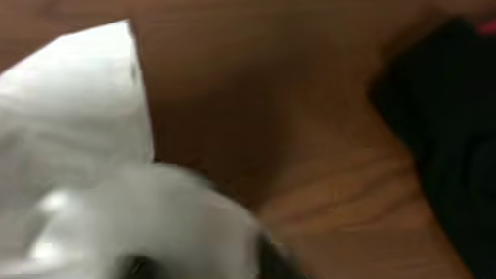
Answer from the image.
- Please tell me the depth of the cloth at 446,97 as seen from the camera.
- ~9.0 inches
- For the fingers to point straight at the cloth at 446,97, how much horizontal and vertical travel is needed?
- Right 6.9 inches, up 0.1 inches
